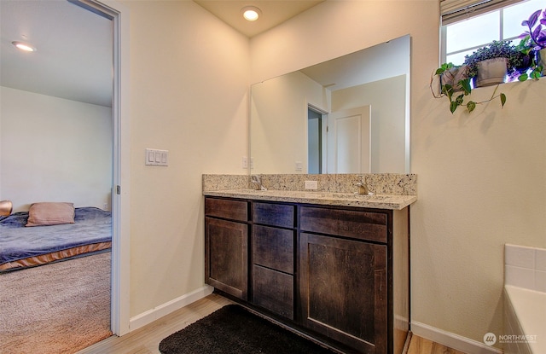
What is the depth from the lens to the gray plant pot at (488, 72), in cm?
128.9
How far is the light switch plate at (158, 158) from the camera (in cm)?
172.8
